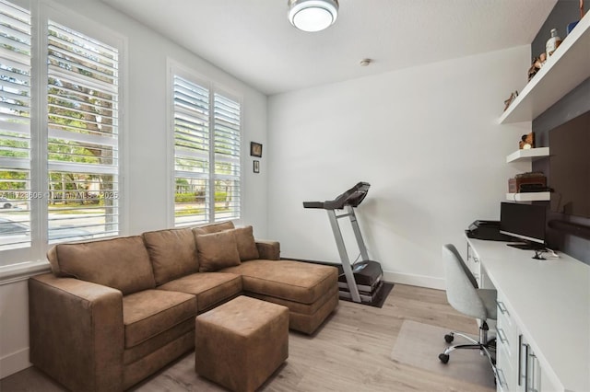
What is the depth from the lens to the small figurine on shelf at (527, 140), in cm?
280.7
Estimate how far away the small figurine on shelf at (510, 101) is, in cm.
301.4
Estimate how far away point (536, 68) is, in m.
2.170
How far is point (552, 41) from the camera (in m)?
1.829
